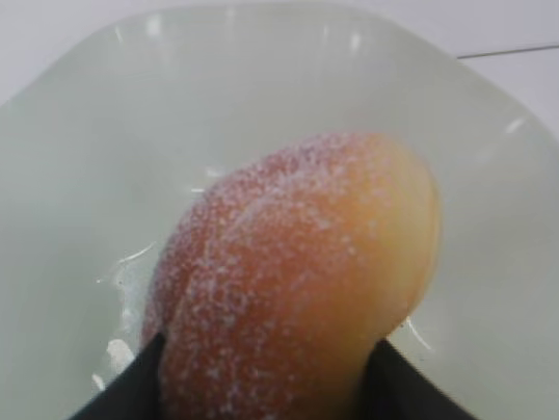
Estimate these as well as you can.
the wavy green plate located at x=29, y=208 separation from fingertips: 10 cm
range to the golden bread located at x=289, y=312: 9 cm
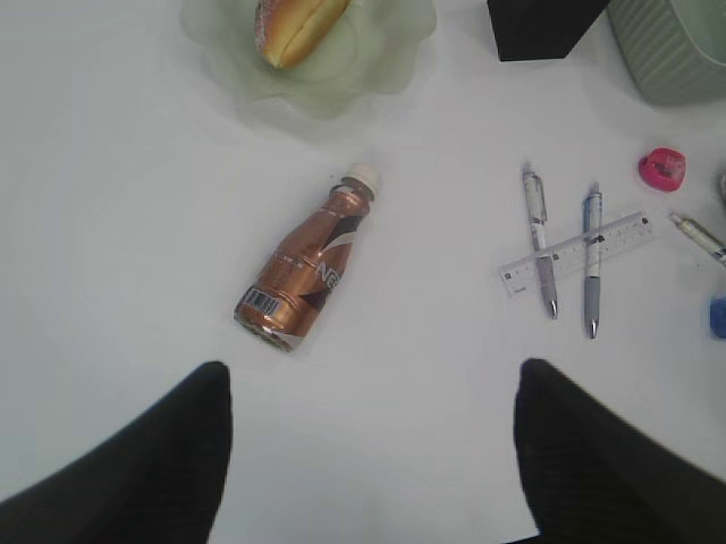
the coffee bottle separation from fingertips: 30 cm
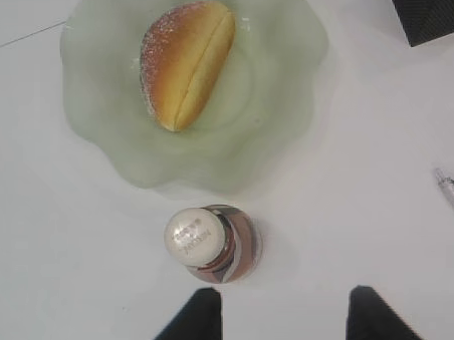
the bottle located at x=206, y=242 separation from fingertips: 15 cm
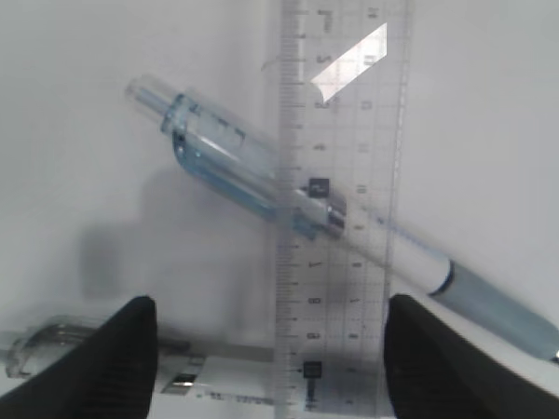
the ruler located at x=345, y=168 separation from fingertips: 5 cm
